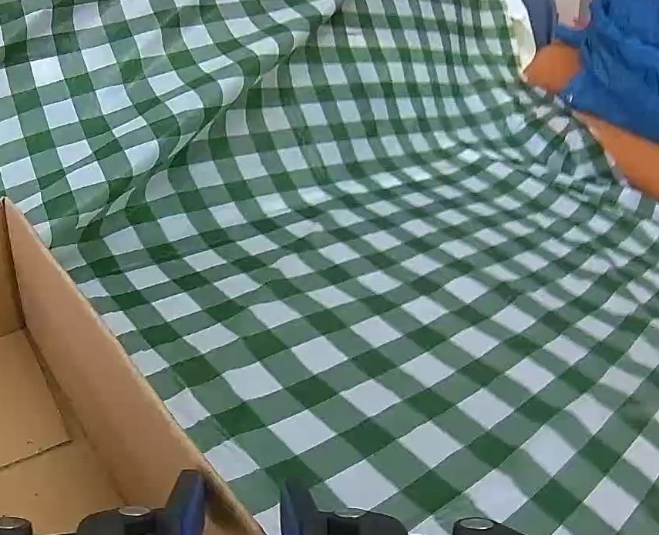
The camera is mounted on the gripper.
- deeper of the point at [408, 462] and the point at [643, 238]: The point at [643, 238]
- measured depth of the point at [81, 482]: 26.5 cm
- closer: the point at [339, 65] or the point at [286, 374]: The point at [286, 374]
- larger camera distance the point at [233, 162] or the point at [472, 84]: The point at [472, 84]
- range the point at [643, 238] to the point at [81, 482]: 71.5 cm
- the point at [408, 462] → the point at [286, 374] length: 11.4 cm
